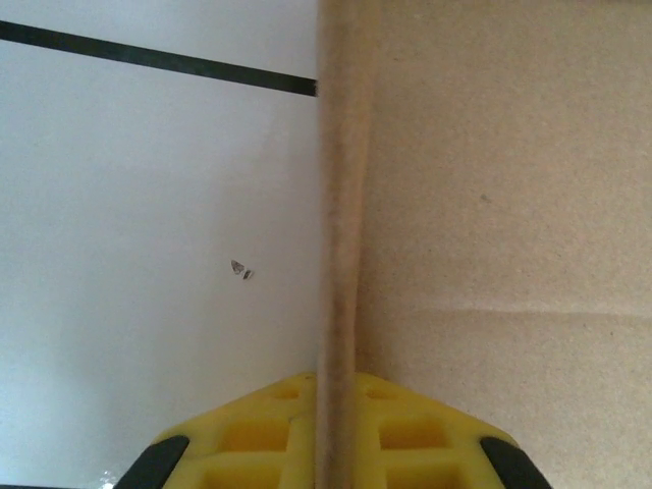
What's the distance from my viewpoint to the surface at (x=537, y=403)?
(1) 101mm
(2) 197mm
(3) 52mm
-> 1
Looking at this photo, what's the depth of the surface at (x=274, y=339)?
(1) 59mm
(2) 95mm
-> 2
Estimate how far from the lens the surface at (x=117, y=382) is.
(1) 200mm
(2) 91mm
(3) 135mm
(4) 297mm
-> 2
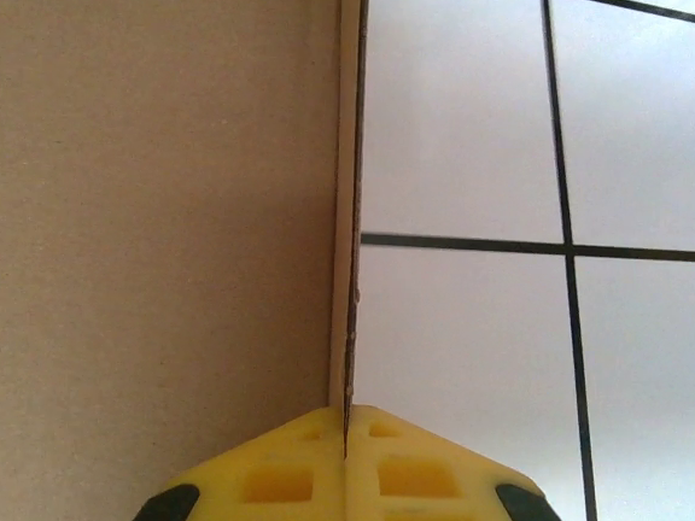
What's the distance from my viewpoint to the surface at (x=462, y=22)?
(1) 66mm
(2) 165mm
(3) 104mm
(4) 261mm
-> 2
Looking at this photo, what's the depth of the surface at (x=282, y=490)?
(1) 163mm
(2) 109mm
(3) 72mm
(4) 244mm
-> 3
Estimate how far from the lens the surface at (x=226, y=212) is.
(1) 201mm
(2) 313mm
(3) 84mm
(4) 130mm
-> 4
